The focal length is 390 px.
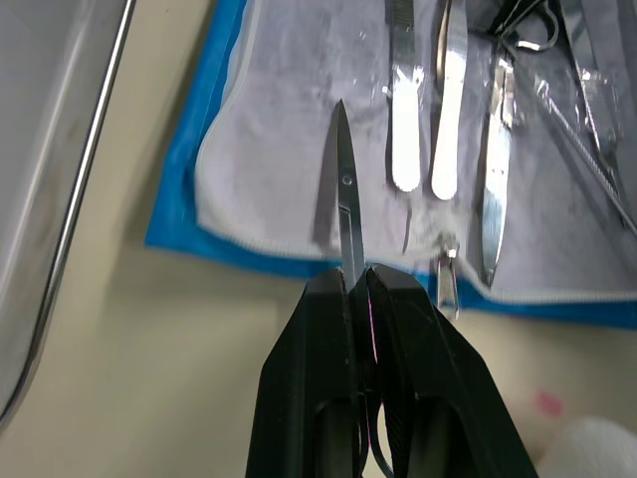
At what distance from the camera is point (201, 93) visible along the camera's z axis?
5.43 inches

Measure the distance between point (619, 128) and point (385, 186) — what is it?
0.352 feet

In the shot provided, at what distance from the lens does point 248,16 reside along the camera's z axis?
0.153 meters

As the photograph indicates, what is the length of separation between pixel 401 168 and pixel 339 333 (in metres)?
0.089

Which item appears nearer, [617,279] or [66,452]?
[66,452]

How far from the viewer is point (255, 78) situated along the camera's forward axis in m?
0.147

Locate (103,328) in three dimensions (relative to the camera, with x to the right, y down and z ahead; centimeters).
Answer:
(-6.6, 2.7, 11.9)

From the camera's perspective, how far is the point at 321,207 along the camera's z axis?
0.135 metres

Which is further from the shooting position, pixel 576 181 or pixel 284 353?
pixel 576 181

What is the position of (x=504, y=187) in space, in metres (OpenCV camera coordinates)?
(0.068, -0.019, 0.143)

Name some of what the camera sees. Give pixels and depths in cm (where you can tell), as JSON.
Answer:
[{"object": "metal tray", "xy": [61, 149]}, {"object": "open blue surgical instrument pack", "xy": [189, 195], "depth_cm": 12.6}]

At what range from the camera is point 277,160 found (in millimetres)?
138

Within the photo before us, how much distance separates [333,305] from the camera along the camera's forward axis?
7.5cm

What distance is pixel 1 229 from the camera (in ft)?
0.410

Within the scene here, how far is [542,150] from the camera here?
15.5cm

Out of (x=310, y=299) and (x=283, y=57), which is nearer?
(x=310, y=299)

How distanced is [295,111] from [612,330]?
140 mm

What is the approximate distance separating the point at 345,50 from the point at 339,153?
48 mm
